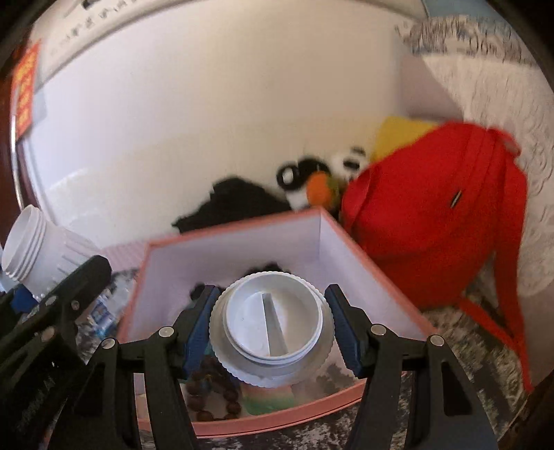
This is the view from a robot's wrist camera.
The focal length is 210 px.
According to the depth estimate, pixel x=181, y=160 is 527 mm from the camera.
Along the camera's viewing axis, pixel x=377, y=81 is 475 mm out.
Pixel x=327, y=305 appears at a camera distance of 101 mm.
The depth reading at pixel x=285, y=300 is 102 mm.
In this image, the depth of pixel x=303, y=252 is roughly 387 mm.
